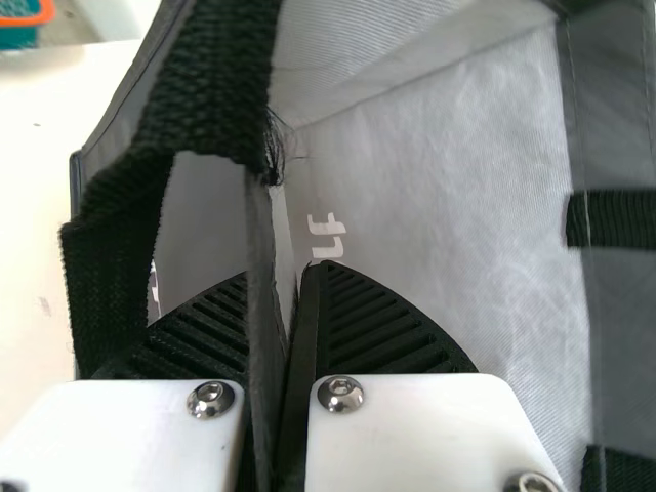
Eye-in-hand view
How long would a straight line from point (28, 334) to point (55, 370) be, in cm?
Around 5.0 cm
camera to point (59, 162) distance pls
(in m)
Around 0.530 m
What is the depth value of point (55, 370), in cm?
Around 43.6 cm
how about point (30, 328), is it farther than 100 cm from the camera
Nope
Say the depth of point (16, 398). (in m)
Around 0.410 m
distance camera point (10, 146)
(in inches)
Around 20.0 in
